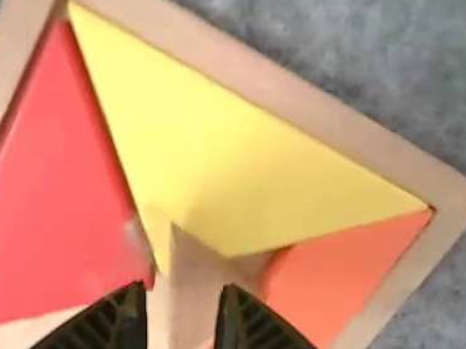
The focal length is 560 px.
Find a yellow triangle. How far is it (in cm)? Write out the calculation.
Location: (214, 167)
Edge pixels: (157, 263), (248, 103)
Size in pixels = √((248 - 157)² + (263 - 103)²) = 184 px
Actual size ≈ 4.8 cm
Distance = focal length × actual size / size in pixels = 560 × 4.8 / 184 = 14.6 cm
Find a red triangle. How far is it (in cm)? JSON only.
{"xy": [46, 242], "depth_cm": 14.7}
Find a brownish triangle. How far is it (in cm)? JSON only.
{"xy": [201, 271], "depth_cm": 13.7}
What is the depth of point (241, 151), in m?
0.14
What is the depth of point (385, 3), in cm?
13.1
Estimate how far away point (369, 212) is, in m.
0.14
